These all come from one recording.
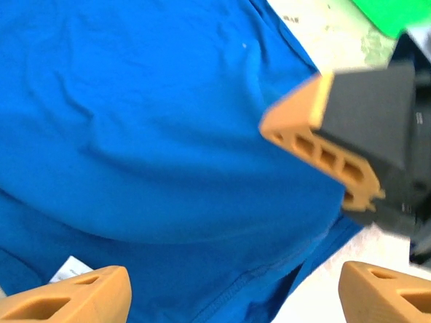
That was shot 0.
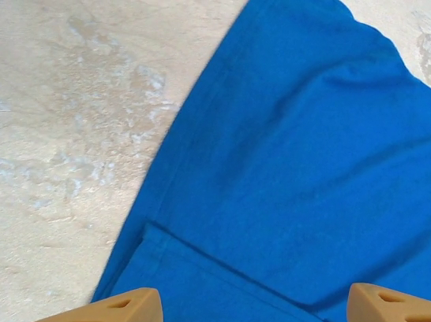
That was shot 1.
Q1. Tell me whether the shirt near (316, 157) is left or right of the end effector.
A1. right

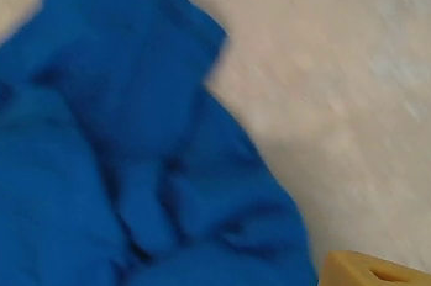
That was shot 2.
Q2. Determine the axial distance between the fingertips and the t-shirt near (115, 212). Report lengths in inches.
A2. 5.7

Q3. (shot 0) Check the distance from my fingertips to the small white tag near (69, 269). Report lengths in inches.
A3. 7.1

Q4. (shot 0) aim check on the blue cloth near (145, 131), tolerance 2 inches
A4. No.

